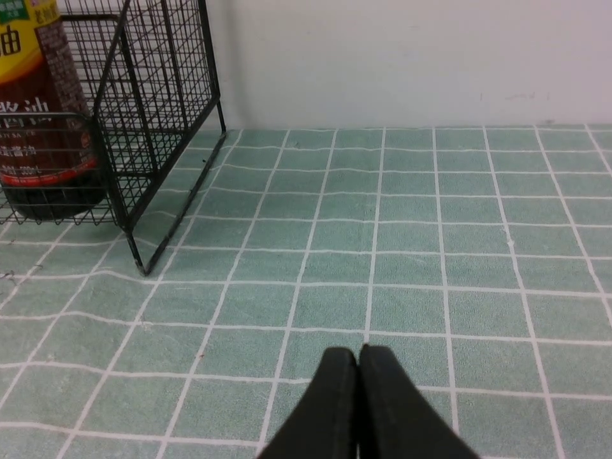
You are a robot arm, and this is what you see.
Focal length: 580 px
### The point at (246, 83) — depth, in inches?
Looking through the camera, the point at (246, 83) is about 23.2 inches away.

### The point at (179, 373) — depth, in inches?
Looking through the camera, the point at (179, 373) is about 13.1 inches away.

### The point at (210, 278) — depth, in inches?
Looking through the camera, the point at (210, 278) is about 15.9 inches away.

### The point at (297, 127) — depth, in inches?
Looking through the camera, the point at (297, 127) is about 24.0 inches away.

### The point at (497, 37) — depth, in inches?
Looking through the camera, the point at (497, 37) is about 20.6 inches away.

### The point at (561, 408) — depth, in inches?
Looking through the camera, the point at (561, 408) is about 11.2 inches away.

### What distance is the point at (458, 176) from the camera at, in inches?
Along the camera's viewing axis, the point at (458, 176) is 19.5 inches out.

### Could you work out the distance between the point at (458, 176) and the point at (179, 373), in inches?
The distance separating the point at (458, 176) and the point at (179, 373) is roughly 11.5 inches.

